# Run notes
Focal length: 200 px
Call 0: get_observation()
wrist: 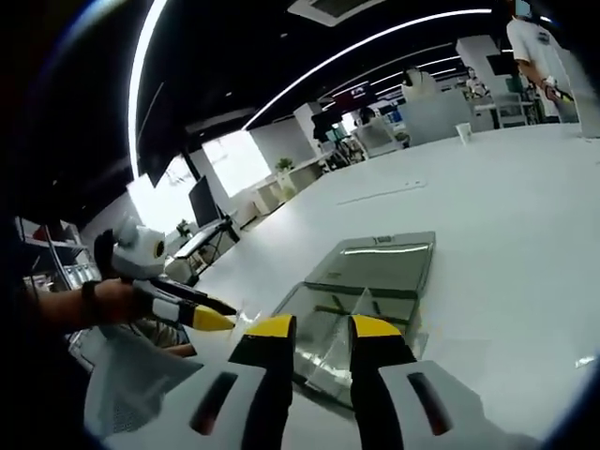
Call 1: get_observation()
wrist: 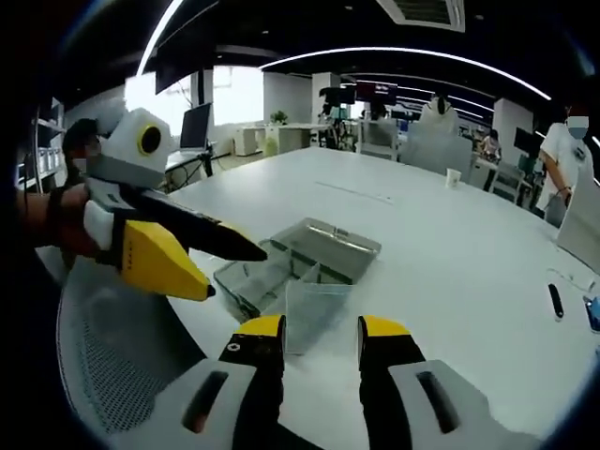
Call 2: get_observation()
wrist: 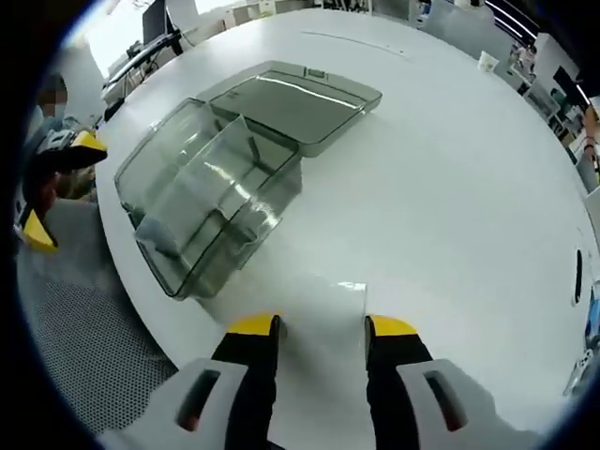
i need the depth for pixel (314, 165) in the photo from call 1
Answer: By my estimate, pixel (314, 165) in the photo from call 1 is 90.4 cm from the camera.
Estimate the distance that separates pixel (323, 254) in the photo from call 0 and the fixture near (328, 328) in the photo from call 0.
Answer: distance from pixel (323, 254) in the photo from call 0 to the fixture near (328, 328) in the photo from call 0 is roughly 19.1 cm
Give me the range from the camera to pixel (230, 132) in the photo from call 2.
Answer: Seen from the camera, pixel (230, 132) in the photo from call 2 lies at a depth of 11.6 cm.
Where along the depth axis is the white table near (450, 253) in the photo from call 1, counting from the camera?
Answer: The depth of the white table near (450, 253) in the photo from call 1 is 36.0 cm.
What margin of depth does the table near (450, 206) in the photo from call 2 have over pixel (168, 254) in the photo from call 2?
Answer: The depth gap between pixel (168, 254) in the photo from call 2 and the farther table near (450, 206) in the photo from call 2 is 2.3 cm.
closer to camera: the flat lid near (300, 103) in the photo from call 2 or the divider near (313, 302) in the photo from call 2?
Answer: Comparing the flat lid near (300, 103) in the photo from call 2 with the divider near (313, 302) in the photo from call 2, the nearer to the camera is the divider.
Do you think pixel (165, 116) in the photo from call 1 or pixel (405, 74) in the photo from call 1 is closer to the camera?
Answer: Between pixel (405, 74) in the photo from call 1 and pixel (165, 116) in the photo from call 1, the nearer to the camera turns out to be pixel (165, 116) in the photo from call 1.
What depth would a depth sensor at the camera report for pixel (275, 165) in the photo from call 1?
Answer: The picture puts pixel (275, 165) in the photo from call 1 at a depth of 90.7 cm.
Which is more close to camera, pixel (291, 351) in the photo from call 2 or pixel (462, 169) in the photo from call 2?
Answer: Comparing pixel (291, 351) in the photo from call 2 with pixel (462, 169) in the photo from call 2, the nearer to the camera is pixel (291, 351) in the photo from call 2.
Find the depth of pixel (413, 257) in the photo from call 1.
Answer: In camera coordinates, pixel (413, 257) in the photo from call 1 has a depth of 35.5 cm.
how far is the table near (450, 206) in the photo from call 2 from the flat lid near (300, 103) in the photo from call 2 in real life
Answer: The actual distance between the flat lid near (300, 103) in the photo from call 2 and the table near (450, 206) in the photo from call 2 is close to 16.9 cm.
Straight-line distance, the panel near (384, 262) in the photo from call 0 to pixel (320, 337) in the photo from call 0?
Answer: A straight line from the panel near (384, 262) in the photo from call 0 to pixel (320, 337) in the photo from call 0 would be 13.2 cm long.
